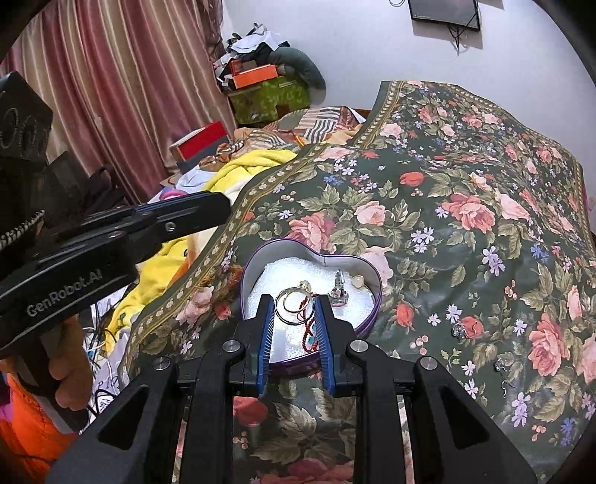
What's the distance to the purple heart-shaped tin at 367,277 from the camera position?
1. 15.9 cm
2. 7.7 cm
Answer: 1.
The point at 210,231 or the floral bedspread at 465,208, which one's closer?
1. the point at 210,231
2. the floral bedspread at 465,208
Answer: 2.
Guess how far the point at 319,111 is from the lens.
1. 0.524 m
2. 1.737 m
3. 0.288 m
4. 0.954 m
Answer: 4.
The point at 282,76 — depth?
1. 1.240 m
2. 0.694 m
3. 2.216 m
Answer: 1.
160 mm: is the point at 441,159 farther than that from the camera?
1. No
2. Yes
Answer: 2.
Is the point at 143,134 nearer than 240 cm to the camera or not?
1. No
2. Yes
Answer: 2.
